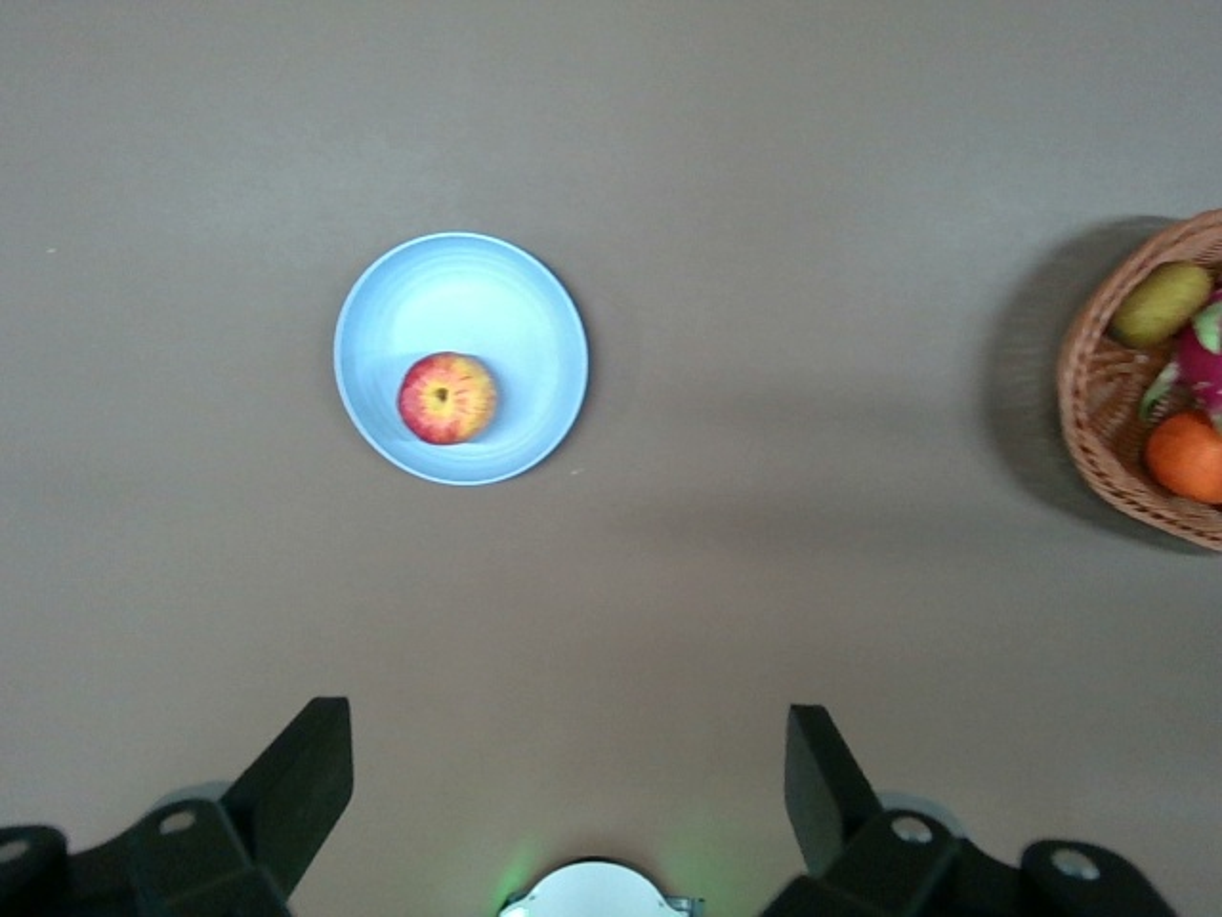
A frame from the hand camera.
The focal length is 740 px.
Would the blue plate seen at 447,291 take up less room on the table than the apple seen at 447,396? no
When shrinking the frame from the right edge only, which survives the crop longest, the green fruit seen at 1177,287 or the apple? the apple
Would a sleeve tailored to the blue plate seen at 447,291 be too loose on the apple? yes
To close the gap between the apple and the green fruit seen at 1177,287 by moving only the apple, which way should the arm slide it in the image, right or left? right
